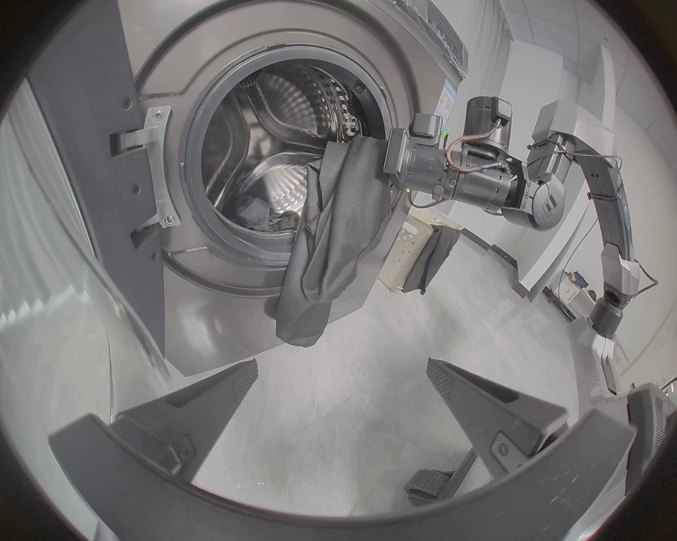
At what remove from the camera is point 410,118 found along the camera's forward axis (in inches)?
9.93

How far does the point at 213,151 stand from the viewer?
330 millimetres

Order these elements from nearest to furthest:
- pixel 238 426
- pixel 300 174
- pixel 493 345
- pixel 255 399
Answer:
pixel 238 426, pixel 255 399, pixel 300 174, pixel 493 345

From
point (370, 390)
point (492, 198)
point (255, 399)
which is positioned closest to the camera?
point (492, 198)

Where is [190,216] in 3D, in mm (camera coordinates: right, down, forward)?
(-171, -62, 171)

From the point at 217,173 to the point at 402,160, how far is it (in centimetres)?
43.5

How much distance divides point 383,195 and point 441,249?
0.486 meters

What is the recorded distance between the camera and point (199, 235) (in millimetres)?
195

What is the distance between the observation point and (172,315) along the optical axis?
0.707 feet

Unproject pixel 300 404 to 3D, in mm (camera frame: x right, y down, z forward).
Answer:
(-87, 315, 364)

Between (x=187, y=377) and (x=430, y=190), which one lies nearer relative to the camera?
(x=430, y=190)

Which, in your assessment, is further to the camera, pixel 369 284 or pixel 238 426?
pixel 369 284

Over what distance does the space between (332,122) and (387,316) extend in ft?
2.282

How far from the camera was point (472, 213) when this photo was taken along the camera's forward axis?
76.39 inches

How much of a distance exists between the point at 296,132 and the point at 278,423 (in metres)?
0.715

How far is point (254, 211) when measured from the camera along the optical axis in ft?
1.352

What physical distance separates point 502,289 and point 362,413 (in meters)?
1.545

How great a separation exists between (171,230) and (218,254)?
0.073m

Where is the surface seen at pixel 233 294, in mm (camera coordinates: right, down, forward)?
(-172, 41, 275)

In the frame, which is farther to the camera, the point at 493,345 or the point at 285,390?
the point at 493,345

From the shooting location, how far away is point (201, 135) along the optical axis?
0.415 ft

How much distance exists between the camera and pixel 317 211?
0.246 m

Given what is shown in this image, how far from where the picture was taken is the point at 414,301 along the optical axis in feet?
2.617
